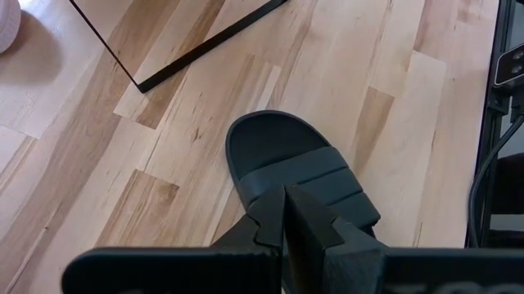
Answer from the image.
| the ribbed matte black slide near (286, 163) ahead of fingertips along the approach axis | 9 cm |
